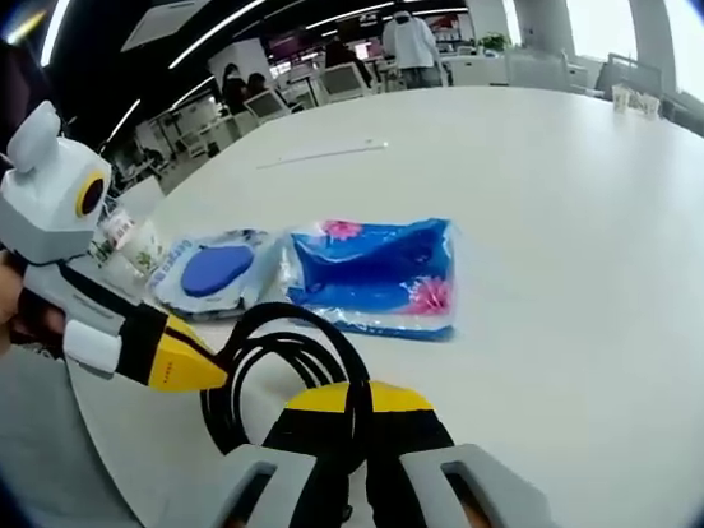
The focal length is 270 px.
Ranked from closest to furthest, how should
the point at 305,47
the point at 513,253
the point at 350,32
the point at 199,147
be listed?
the point at 513,253
the point at 350,32
the point at 305,47
the point at 199,147

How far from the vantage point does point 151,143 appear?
13.170 feet

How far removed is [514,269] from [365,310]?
0.383ft

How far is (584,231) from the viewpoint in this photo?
17.6cm

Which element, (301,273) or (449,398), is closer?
(449,398)

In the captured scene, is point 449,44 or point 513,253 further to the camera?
point 449,44

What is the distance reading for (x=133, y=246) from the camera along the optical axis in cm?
27.6

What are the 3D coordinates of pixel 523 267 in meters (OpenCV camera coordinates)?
(0.130, 0.002, 0.176)

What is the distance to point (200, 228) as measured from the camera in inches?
15.72

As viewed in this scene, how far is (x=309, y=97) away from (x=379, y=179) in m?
3.52

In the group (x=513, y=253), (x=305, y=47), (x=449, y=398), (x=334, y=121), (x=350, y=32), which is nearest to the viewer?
(x=449, y=398)

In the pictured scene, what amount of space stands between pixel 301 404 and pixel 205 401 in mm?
89

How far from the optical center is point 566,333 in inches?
5.03

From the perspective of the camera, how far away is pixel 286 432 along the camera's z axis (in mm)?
70

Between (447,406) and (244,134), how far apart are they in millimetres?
3859

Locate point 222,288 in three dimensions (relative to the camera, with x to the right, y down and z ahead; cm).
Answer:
(-13.0, 2.5, 24.9)

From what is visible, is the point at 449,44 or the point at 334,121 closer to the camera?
the point at 334,121

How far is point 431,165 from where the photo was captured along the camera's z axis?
0.33 m

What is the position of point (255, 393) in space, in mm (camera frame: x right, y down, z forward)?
(-67, 90, 164)

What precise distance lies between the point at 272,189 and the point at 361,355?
1.100 ft

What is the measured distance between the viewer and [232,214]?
15.46 inches

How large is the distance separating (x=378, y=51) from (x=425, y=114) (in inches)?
114.20

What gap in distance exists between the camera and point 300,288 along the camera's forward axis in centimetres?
21.2
